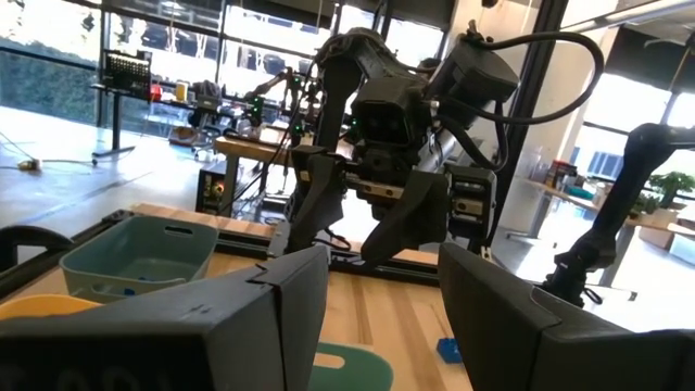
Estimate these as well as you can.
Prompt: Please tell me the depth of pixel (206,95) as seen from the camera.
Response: 150.7 inches

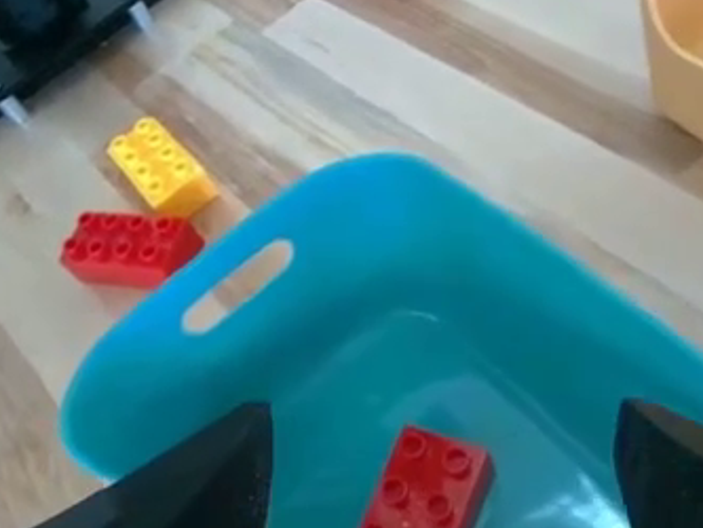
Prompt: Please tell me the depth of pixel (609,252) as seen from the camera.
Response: 11.0 inches

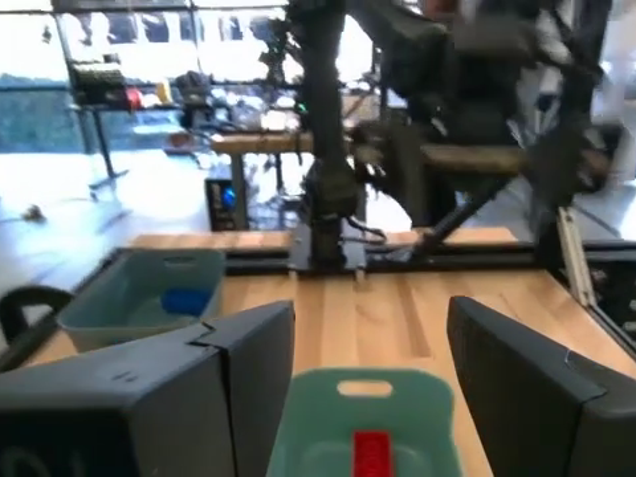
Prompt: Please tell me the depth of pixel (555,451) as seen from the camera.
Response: 2.4 inches

